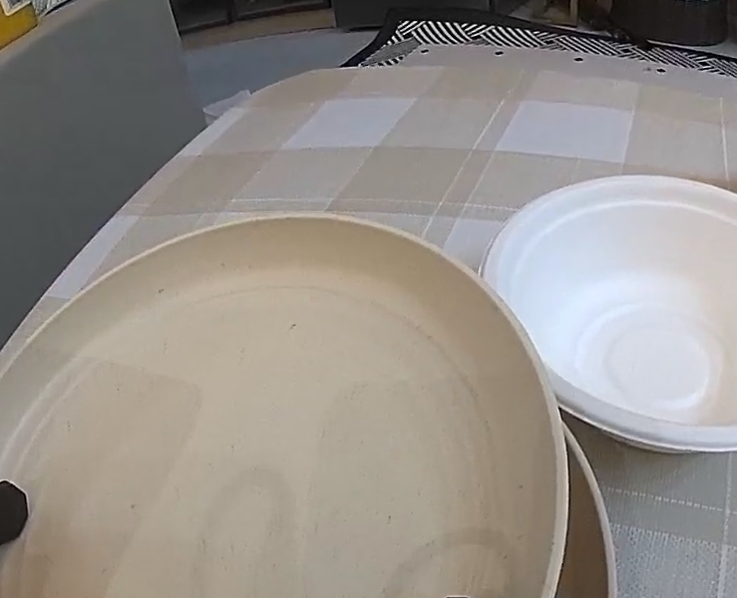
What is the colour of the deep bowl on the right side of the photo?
White
does pixel (39, 492) sit further than 40 cm away from the lens
no
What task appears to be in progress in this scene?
Dishes appear to be being handled or arranged on a table.
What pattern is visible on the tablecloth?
The tablecloth has a checked pattern of broad crossing bands.
Find the depth of pixel (606, 416).
16.8 cm
nearer the camera? the large bowl at (675, 320) or pixel (317, 271)
pixel (317, 271)
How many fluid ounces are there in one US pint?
16 US fluid ounces
